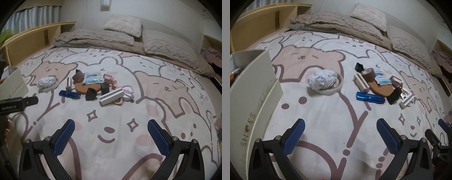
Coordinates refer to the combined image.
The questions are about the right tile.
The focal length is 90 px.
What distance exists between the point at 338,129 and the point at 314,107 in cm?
6.8

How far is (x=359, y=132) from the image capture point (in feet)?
0.509

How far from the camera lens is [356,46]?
42.8 cm

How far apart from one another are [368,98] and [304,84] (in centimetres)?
16.9

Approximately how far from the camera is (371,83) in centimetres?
24.2

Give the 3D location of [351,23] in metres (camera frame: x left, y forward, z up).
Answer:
(-0.090, 0.502, 0.579)

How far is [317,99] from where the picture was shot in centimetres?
18.9

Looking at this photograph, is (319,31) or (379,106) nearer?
(379,106)

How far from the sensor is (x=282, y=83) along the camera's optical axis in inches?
7.64

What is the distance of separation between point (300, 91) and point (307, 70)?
0.083 meters

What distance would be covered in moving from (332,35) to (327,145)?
0.629 m

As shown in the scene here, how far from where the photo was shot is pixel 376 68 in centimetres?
31.2

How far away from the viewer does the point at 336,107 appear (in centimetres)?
18.4

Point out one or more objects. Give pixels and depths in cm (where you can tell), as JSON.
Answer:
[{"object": "blue tube", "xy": [370, 97], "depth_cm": 20.6}, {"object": "grey-white cloth ball", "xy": [322, 79], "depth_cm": 17.6}, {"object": "white shoe box", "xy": [253, 96]}]

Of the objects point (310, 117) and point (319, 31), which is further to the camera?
point (319, 31)

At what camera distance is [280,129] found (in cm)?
12.5

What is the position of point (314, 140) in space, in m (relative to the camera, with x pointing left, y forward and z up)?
(0.045, 0.132, -0.081)

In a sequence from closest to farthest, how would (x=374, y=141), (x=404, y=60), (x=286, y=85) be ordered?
(x=374, y=141)
(x=286, y=85)
(x=404, y=60)
